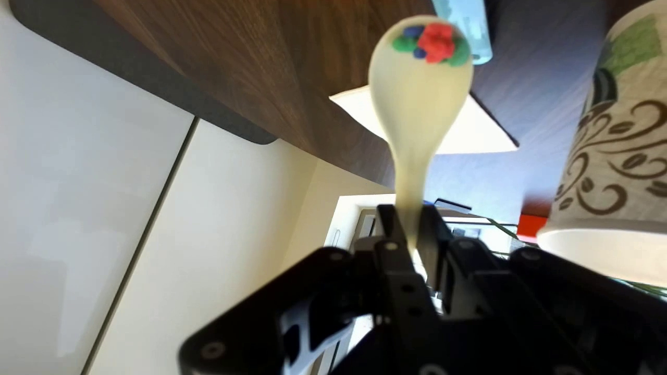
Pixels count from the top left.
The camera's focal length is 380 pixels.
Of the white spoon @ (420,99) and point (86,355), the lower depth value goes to the white spoon @ (420,99).
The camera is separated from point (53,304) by 1329 mm.
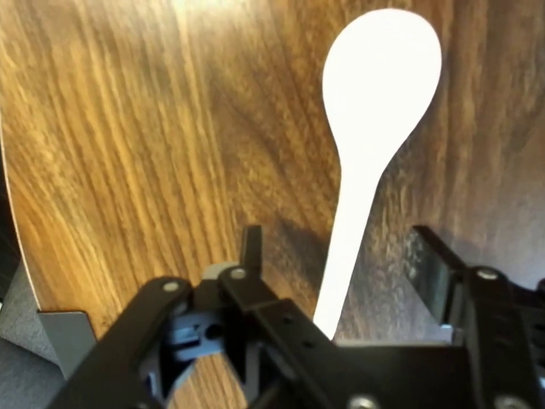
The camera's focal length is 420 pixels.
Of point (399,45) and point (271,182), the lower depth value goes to point (399,45).
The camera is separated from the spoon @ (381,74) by 141 mm.
